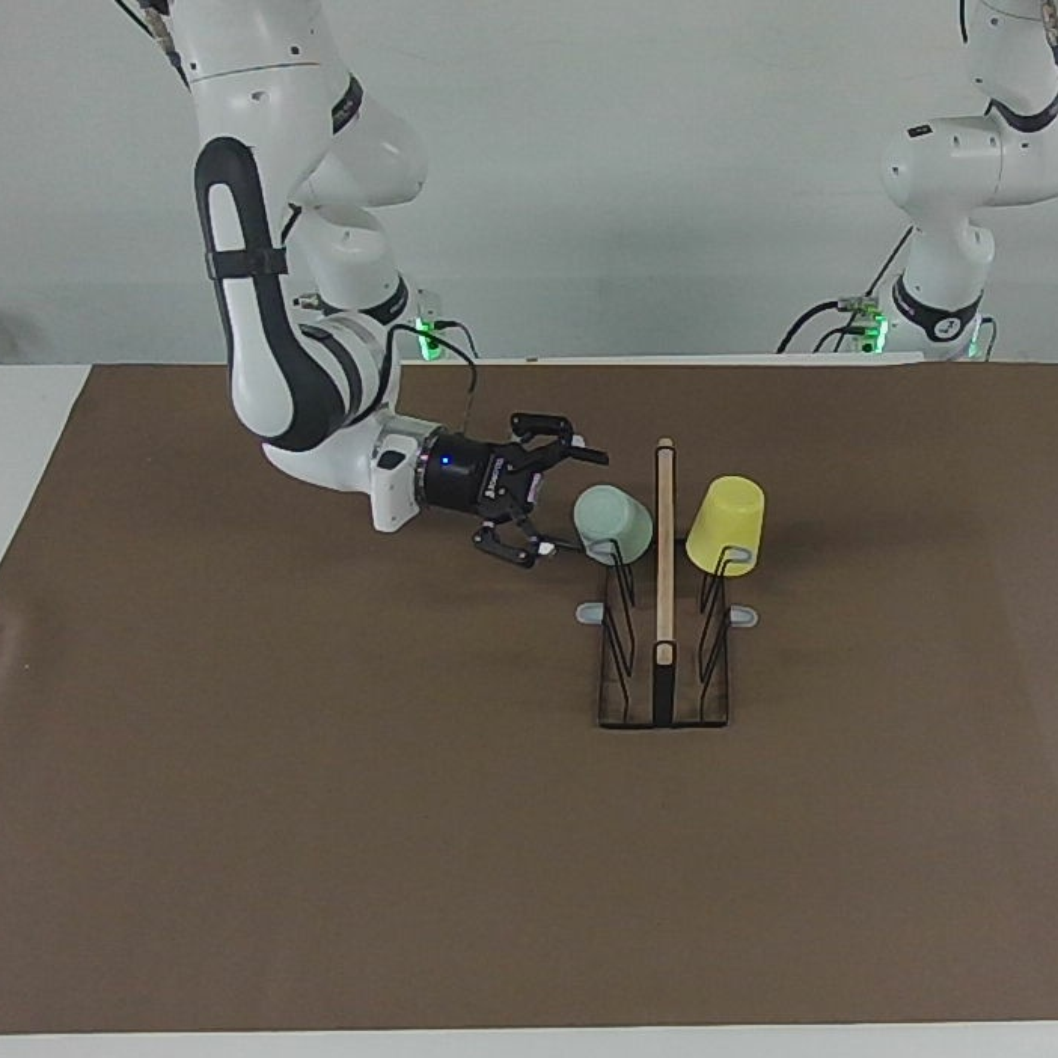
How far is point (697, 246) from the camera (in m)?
1.845
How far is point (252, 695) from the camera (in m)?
0.956
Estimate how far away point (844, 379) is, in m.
1.243
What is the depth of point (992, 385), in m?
1.233
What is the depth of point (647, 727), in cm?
94.1
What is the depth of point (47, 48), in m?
1.476
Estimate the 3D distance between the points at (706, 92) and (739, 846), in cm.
127.5
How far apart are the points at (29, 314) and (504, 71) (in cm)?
113.3
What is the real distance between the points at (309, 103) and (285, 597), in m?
0.510
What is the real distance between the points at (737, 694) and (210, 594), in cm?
59.0
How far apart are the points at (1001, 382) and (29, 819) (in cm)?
121.4
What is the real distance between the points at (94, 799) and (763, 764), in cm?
64.8
